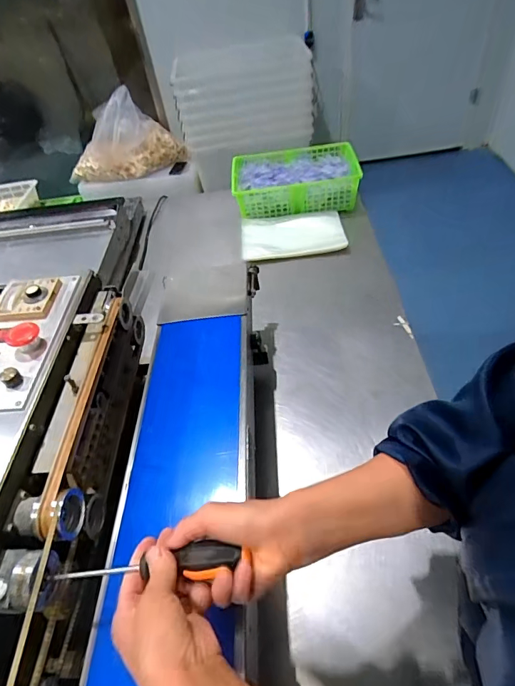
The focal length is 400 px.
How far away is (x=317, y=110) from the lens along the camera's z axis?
2.50 m

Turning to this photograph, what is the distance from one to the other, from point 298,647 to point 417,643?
140 mm

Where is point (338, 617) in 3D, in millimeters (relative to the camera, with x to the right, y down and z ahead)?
(100, 341, 501)

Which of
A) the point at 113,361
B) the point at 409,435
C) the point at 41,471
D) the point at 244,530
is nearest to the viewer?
the point at 244,530

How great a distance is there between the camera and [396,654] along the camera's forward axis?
0.47m

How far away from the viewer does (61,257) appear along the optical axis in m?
1.01

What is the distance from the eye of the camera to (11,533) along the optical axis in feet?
1.28

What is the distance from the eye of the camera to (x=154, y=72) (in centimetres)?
201.2

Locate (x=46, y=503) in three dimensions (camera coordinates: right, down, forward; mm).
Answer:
(-210, 160, 402)

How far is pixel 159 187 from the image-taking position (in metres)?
2.33

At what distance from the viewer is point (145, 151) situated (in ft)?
7.34

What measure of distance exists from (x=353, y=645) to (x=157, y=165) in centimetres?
235.9

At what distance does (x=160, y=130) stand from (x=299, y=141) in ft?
2.73

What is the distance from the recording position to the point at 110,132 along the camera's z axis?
6.951 feet

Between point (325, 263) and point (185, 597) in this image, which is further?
point (325, 263)

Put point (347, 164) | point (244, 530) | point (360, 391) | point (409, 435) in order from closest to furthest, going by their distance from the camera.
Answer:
point (244, 530), point (409, 435), point (360, 391), point (347, 164)

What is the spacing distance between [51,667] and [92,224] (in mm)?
863

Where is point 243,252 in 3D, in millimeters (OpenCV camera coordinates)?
(-36, -231, 1036)

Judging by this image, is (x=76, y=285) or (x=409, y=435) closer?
(x=409, y=435)

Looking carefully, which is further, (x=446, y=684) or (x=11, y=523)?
(x=446, y=684)

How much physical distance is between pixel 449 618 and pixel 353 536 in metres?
0.26

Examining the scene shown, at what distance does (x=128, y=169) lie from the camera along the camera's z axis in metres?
2.22

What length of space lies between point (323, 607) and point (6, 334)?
53.3cm
